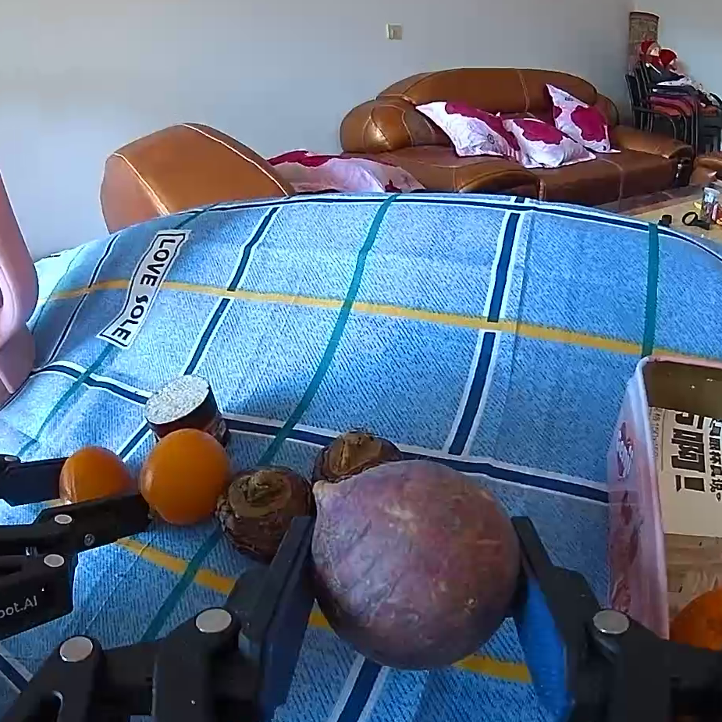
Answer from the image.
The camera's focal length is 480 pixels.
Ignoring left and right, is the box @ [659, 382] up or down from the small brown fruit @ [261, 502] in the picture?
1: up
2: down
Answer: 1
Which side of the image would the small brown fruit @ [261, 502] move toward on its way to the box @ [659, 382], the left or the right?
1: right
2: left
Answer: 1
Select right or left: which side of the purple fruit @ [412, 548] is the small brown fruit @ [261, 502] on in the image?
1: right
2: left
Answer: 2
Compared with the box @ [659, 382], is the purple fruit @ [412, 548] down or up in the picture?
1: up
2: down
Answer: 2
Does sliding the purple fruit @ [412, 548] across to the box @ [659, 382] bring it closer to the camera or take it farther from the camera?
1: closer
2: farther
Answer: 2
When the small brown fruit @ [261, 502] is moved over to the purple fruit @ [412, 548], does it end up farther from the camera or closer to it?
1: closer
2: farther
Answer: 1
